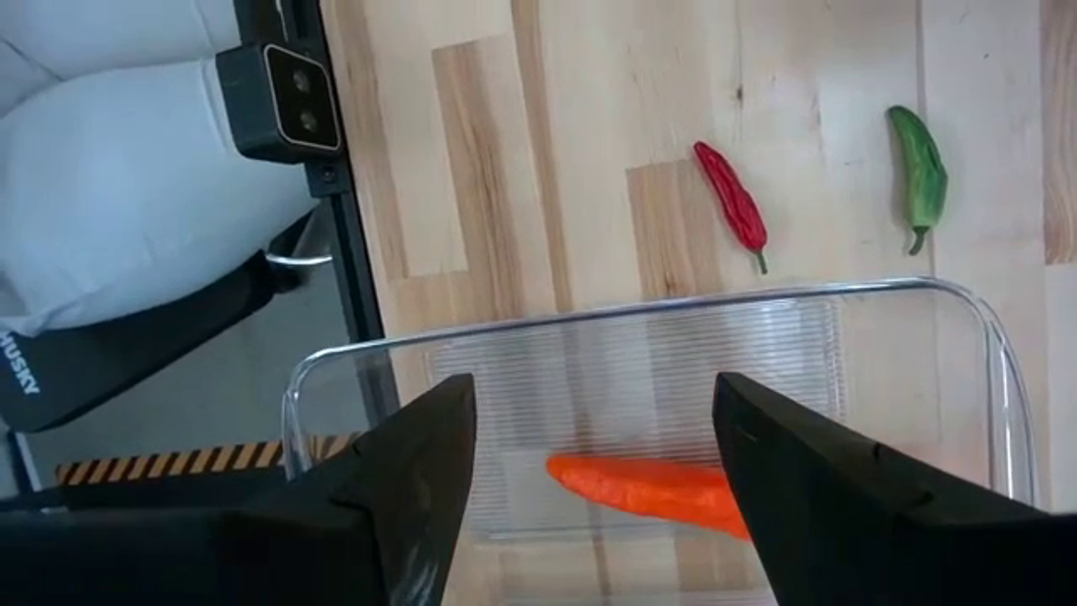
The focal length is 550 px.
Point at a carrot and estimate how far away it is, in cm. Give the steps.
Position in the image: (657, 489)
Opposite edges: (644, 516), (657, 460)
Apparent size = sqrt((657 - 644)**2 + (516 - 460)**2) = 57 px
True size ~ 2.8 cm
Depth = focal length * true size / apparent size = 550 * 2.8 / 57 = 27.0 cm
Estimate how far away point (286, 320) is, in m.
1.151
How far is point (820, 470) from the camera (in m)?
0.071
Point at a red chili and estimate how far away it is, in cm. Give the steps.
Position in the image: (737, 204)
Opposite edges: (708, 146), (766, 263)
Apparent size = sqrt((766 - 708)**2 + (263 - 146)**2) = 131 px
True size ~ 6.2 cm
Depth = focal length * true size / apparent size = 550 * 6.2 / 131 = 26.0 cm
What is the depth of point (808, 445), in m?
0.074
